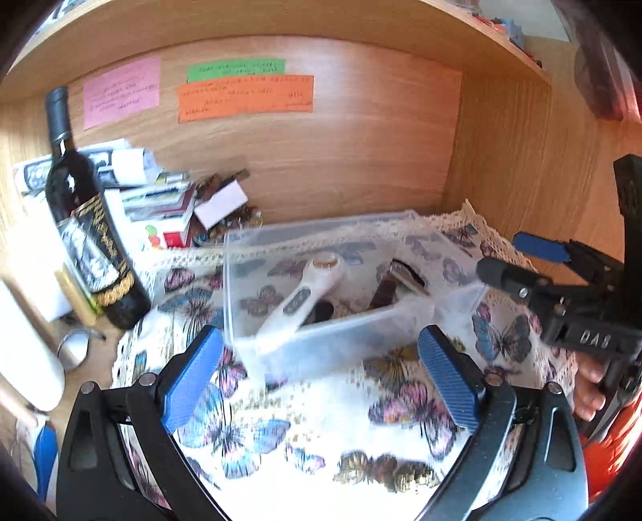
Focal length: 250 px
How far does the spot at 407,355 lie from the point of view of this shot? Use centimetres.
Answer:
22.6 centimetres.
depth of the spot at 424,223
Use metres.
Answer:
Roughly 0.310 metres from the viewpoint.
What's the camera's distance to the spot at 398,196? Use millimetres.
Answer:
The depth is 483 millimetres.
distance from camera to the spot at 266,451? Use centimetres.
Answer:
The camera is 14.7 centimetres from the spot at 266,451.
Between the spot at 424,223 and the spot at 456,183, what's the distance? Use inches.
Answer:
About 9.7 inches.
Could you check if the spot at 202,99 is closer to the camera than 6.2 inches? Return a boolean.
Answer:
false
